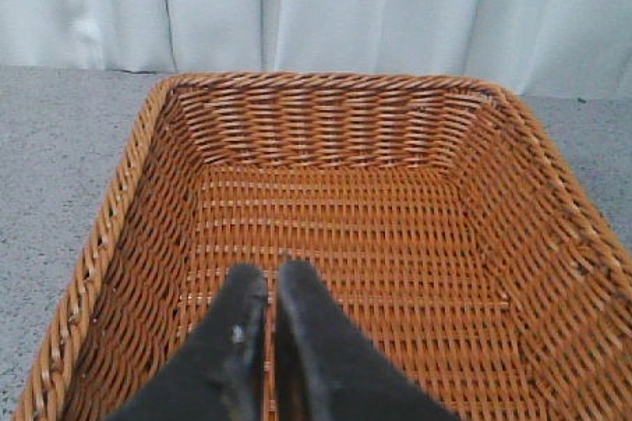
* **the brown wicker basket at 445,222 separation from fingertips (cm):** 31.7
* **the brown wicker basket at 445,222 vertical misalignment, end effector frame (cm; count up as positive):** -11.5
